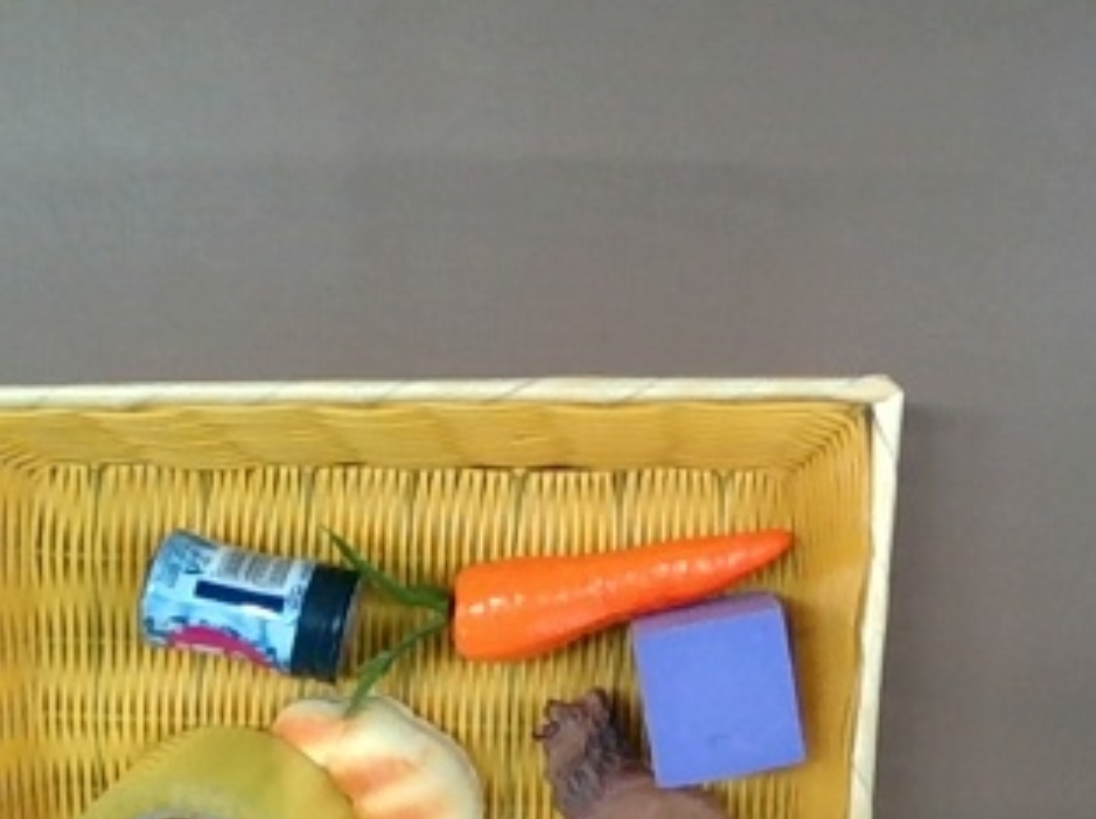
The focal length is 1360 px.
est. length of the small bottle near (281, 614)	82 millimetres
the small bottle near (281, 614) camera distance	532 millimetres
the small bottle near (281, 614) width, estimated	42 millimetres
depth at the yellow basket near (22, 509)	565 millimetres
